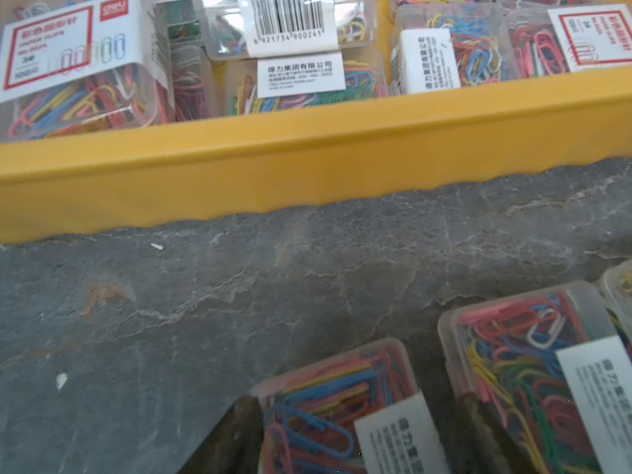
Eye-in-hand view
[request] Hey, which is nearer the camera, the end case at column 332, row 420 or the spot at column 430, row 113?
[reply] the spot at column 430, row 113
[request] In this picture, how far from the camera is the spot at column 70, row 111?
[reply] about 4.8 inches
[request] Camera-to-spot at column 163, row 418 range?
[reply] about 5.3 inches
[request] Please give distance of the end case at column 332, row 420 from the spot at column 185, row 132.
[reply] about 3.3 inches
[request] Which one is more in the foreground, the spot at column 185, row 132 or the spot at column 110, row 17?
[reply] the spot at column 185, row 132
